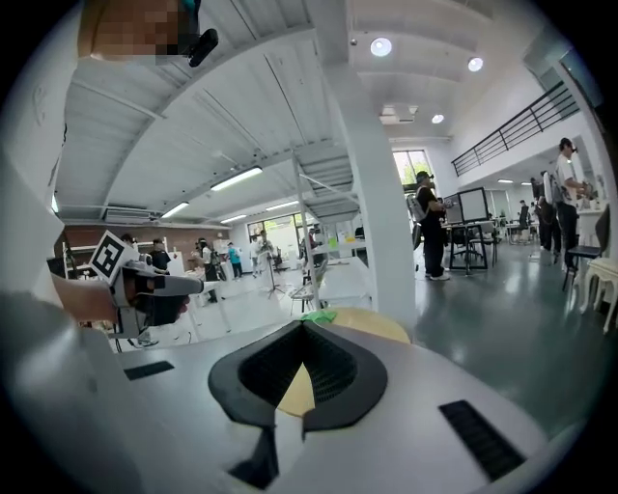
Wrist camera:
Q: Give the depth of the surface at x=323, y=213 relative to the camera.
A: 191 cm
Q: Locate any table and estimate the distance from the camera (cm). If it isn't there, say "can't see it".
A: x=373, y=327, 57 cm
